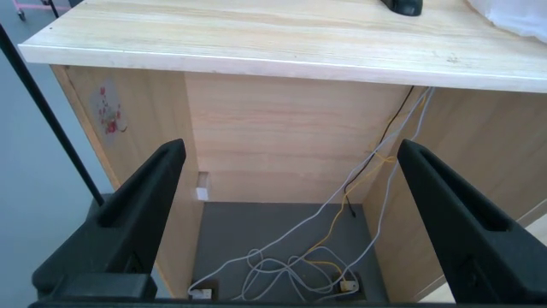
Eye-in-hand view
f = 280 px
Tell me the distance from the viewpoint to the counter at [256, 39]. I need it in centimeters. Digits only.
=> 31.9
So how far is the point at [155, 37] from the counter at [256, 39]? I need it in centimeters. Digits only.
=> 10.7
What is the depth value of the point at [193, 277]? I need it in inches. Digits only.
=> 42.3
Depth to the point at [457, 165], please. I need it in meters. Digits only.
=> 0.773
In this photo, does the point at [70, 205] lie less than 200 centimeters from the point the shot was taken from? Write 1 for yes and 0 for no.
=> 1
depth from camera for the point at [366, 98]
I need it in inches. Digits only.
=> 36.3
